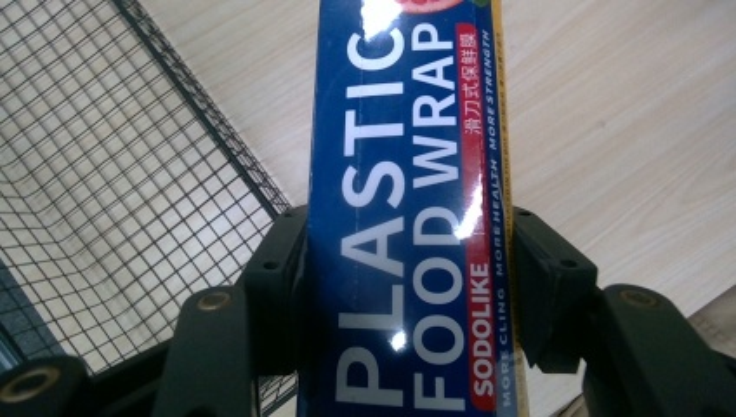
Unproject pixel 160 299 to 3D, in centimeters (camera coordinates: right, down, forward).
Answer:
(-14.5, 6.4, 26.2)

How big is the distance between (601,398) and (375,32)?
93 mm

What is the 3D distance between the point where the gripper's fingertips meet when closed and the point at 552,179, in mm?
201

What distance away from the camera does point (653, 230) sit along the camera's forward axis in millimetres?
271

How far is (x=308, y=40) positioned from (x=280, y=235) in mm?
224

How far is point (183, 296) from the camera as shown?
264 millimetres

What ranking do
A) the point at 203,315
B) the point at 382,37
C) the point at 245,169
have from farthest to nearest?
the point at 245,169 > the point at 382,37 > the point at 203,315

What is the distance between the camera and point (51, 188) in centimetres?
26.0

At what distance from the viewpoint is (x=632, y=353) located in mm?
56

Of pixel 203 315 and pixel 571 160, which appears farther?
pixel 571 160

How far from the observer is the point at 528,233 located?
0.273 ft

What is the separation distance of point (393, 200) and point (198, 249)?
221 mm

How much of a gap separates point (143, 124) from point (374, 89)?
23.7 centimetres

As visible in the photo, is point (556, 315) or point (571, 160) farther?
point (571, 160)

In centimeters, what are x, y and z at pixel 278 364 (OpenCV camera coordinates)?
(-1.8, 3.1, 7.6)

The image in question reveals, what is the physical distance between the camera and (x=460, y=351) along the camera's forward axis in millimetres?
76

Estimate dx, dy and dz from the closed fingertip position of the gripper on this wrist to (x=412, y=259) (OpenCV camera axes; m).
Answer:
(0.000, 0.003, -0.032)

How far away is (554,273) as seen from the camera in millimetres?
70

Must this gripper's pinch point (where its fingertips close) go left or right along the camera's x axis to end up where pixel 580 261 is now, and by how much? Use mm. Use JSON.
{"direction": "right", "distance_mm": 31}

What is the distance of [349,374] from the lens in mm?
78

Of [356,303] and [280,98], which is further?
[280,98]

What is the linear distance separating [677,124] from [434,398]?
12.08 inches

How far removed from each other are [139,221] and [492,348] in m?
0.263

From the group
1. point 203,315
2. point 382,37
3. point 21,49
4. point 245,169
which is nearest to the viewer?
point 203,315

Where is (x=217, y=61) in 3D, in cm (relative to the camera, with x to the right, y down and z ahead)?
(-10.7, -10.5, 26.7)

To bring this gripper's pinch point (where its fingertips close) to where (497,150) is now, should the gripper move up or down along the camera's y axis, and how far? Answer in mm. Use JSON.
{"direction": "up", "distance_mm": 21}

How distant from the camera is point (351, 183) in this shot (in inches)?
3.46
